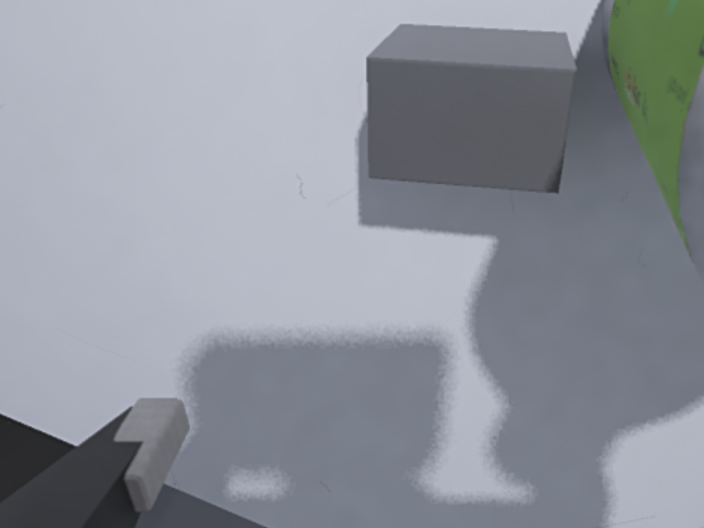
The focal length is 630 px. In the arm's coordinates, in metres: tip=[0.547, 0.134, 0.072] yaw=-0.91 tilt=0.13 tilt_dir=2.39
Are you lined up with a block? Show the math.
Block: pixel (470, 106)
Spot straight below the gripper: (477, 210)
Offset right in the image ~ 0.001 m
Offset up in the image ~ 0.041 m
Image right, in the arm's axes = (cos(yaw), sin(yaw)) = (cos(-0.91), sin(-0.91)) = (0.614, -0.790)
Image up, in the arm's axes = (-sin(yaw), cos(yaw)) = (0.790, 0.614)
Move = offset right * image right + offset up * image up = 0.001 * (0.614, -0.790) + 0.041 * (0.790, 0.614) = (0.033, 0.024) m
New position = tip + move = (0.547, 0.134) + (0.033, 0.024) = (0.580, 0.158) m
Distance to move = sqrt(0.033**2 + 0.024**2) = 0.041 m
Lined up (within 0.02 m)? 0.041 >= 0.02, so no
